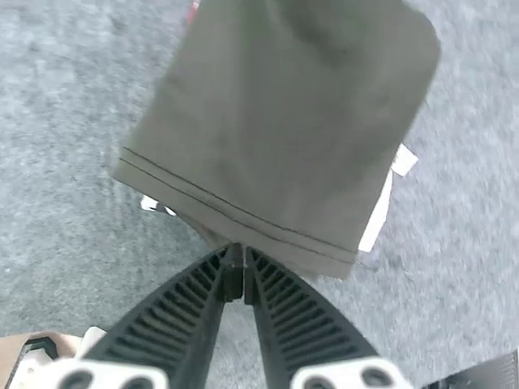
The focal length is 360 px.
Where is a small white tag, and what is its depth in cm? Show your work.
Position in the image: (404, 161)
Edge pixels: (395, 171), (410, 151)
Size in the image = sqrt((410 - 395)^2 + (171 - 151)^2) = 25 px
Real size ≈ 1.5 cm
Distance = focal length * real size / size in the image = 360 * 1.5 / 25 = 21.6 cm
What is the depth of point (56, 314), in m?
0.244
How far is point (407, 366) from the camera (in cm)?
31.8
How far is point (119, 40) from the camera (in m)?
0.243
